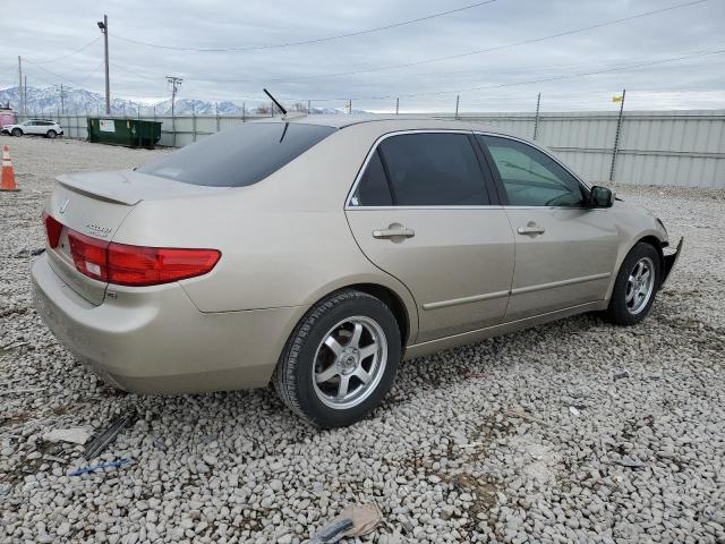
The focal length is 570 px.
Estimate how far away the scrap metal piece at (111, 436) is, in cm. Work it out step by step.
Edges: (84, 457), (134, 410)
Actual size ≈ 33.6 cm
Size in the image = sqrt((134 - 84)^2 + (457 - 410)^2) = 69 px
Depth = focal length * actual size / size in the image = 570 * 33.6 / 69 = 277.6 cm
